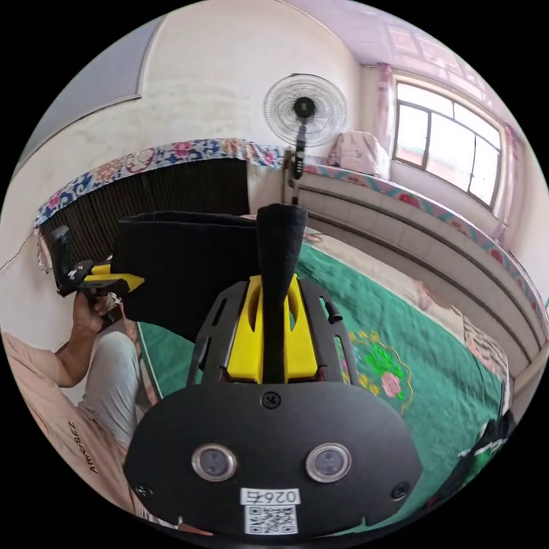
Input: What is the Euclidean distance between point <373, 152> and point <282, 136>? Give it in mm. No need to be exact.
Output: 2025 millimetres
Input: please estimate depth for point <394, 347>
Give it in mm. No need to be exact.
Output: 504 millimetres
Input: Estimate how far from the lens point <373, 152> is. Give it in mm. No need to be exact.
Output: 1894 millimetres
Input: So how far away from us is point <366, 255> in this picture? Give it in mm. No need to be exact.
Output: 1000 millimetres
